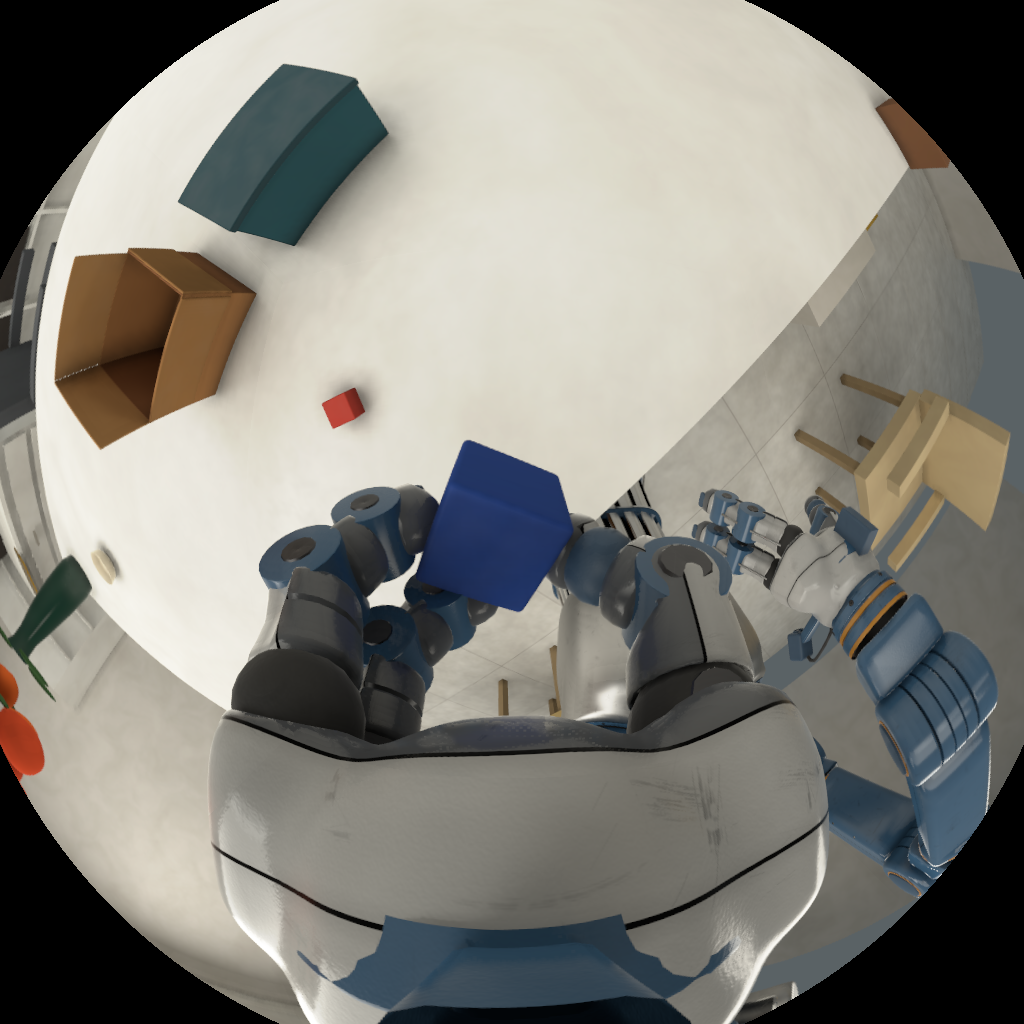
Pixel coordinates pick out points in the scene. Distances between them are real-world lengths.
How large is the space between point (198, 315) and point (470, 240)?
0.327 metres

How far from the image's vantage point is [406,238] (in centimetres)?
28.9

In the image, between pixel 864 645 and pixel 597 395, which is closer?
pixel 864 645

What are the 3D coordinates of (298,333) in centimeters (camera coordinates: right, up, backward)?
(-27.4, 22.9, -33.3)

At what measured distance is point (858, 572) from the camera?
0.133 m

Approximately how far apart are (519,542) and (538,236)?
0.383 metres

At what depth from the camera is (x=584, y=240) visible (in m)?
0.298

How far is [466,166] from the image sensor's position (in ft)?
0.797

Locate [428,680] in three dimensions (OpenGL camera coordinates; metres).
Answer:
(-0.026, -0.052, -0.093)

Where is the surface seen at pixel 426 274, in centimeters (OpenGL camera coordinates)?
(-9.8, 27.3, -31.4)

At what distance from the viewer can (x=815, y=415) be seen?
115.2cm

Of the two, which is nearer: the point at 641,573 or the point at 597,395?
the point at 641,573

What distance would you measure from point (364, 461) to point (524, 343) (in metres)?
0.259

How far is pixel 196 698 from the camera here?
1.993m

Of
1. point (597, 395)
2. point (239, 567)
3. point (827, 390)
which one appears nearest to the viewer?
point (597, 395)

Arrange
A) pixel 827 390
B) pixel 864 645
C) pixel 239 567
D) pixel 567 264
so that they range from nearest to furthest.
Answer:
pixel 864 645
pixel 567 264
pixel 239 567
pixel 827 390

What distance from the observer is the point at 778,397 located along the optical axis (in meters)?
1.121

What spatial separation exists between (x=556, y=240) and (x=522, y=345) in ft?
0.454

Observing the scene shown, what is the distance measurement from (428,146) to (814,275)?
22.78 inches

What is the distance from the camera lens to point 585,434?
1.386 feet

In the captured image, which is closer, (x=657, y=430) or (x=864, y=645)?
(x=864, y=645)

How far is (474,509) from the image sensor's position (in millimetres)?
85

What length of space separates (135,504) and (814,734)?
200.08 inches
